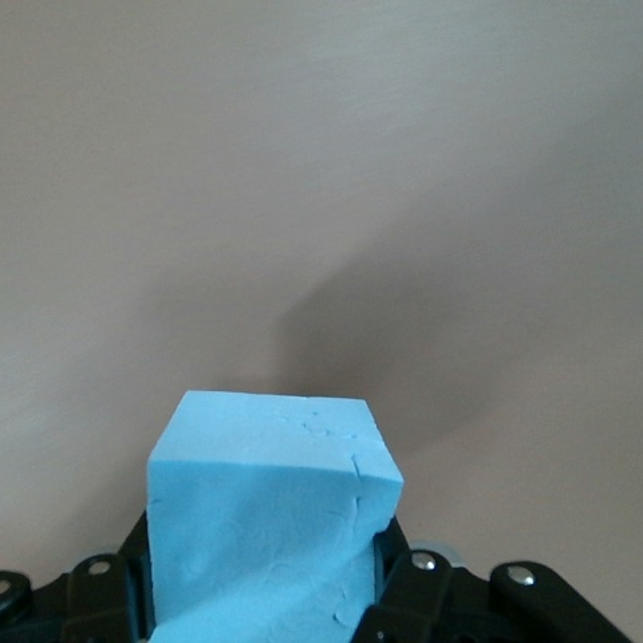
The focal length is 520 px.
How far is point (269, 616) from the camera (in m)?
0.122
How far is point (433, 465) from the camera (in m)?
0.234
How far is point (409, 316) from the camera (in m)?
0.220
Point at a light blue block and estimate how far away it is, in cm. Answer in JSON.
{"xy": [272, 489], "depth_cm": 11.9}
